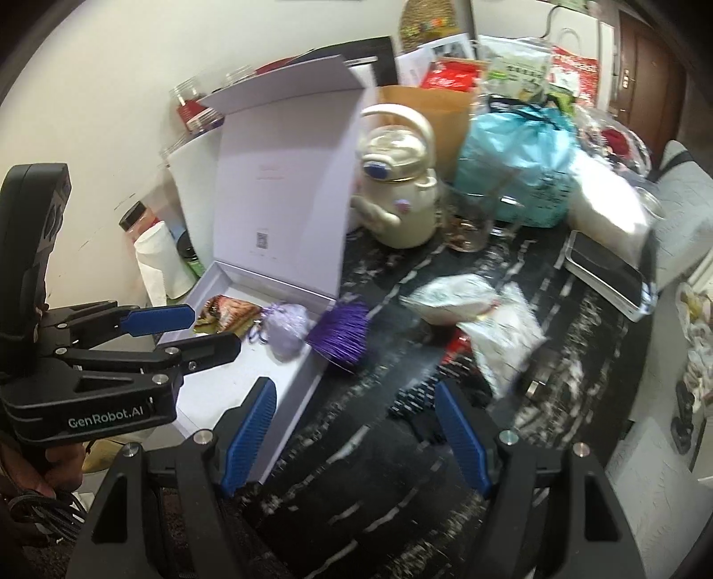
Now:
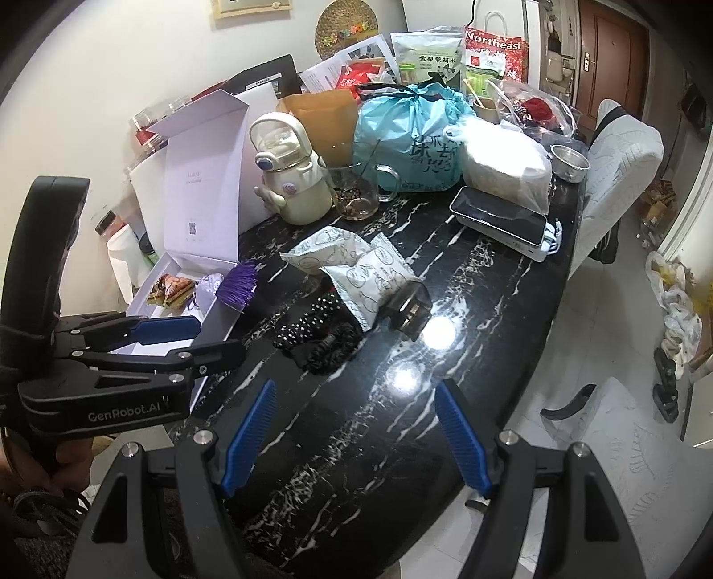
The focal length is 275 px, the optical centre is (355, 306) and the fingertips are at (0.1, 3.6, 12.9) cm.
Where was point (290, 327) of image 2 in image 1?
[410, 391]
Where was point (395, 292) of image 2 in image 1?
[531, 358]
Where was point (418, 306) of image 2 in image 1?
[549, 372]
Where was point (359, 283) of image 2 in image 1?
[503, 350]
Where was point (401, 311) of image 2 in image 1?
[534, 378]
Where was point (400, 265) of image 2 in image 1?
[535, 326]
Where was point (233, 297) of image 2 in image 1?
[338, 351]
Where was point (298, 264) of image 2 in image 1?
[424, 313]
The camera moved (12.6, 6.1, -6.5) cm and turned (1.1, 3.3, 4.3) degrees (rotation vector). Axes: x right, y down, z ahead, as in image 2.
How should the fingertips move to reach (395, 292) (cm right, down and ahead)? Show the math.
In image 1: (531, 358)
Lens distortion: too large to triangulate
Estimated depth ~ 31.4 cm
Right of the camera = (x - centre x) * depth / focal length = (395 - 355) * 31.4 / 275 = 4.6 cm
Down from the camera = (y - centre y) * depth / focal length = (292 - 306) * 31.4 / 275 = -1.6 cm
Offset = (right, down, depth) - fingertips = (4.6, -1.6, 31.4) - (0.1, 3.6, 12.9) = (4.5, -5.2, 18.5) cm
If I closed now, would that point be between the fingertips? no
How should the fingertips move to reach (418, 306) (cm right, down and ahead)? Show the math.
In image 1: (549, 372)
Lens distortion: too large to triangulate
Estimated depth ~ 30.5 cm
Right of the camera ~ 7.2 cm
Down from the camera ~ 0.0 cm
Offset = (right, down, depth) - fingertips = (7.2, 0.0, 30.5) - (0.1, 3.6, 12.9) = (7.1, -3.6, 17.6) cm
If I closed now, would that point be between the fingertips? no
